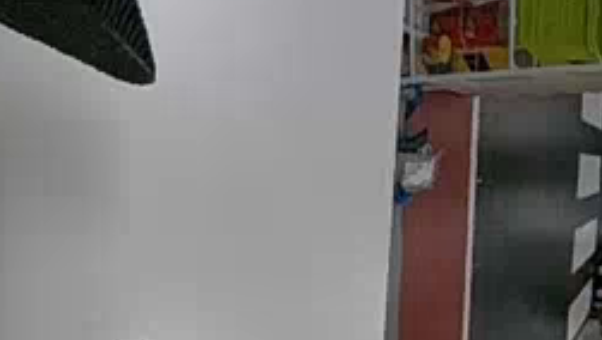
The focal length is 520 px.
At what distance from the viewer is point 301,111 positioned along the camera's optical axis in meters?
0.371

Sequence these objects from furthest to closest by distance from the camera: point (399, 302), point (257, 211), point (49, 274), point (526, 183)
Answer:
point (526, 183), point (399, 302), point (257, 211), point (49, 274)

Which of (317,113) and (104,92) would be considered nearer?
(104,92)

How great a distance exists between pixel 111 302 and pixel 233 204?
0.092 meters

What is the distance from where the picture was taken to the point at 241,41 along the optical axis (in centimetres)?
32.4

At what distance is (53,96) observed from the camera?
0.238 m

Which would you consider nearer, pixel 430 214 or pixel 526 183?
pixel 430 214

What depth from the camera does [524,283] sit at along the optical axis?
4102 mm

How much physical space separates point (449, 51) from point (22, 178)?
1362 mm

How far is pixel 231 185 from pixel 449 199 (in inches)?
103.33

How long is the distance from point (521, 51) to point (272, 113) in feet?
3.668

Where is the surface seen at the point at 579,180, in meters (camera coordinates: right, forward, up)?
(3.361, 5.943, -0.120)

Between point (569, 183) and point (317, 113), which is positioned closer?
point (317, 113)

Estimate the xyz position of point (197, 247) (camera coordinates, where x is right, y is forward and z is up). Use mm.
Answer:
(-58, 303, -45)

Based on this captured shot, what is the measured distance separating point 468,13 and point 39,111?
1.385 meters

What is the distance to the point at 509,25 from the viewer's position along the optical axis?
1.318m

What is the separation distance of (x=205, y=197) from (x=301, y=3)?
153mm

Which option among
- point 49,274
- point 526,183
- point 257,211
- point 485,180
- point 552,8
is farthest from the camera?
point 526,183

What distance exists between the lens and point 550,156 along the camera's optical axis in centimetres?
468.7

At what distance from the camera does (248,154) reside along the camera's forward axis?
332mm

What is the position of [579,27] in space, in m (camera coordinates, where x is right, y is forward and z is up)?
(0.651, 1.175, 0.336)

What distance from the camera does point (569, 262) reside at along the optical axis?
5617 mm

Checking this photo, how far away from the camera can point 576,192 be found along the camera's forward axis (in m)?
5.780
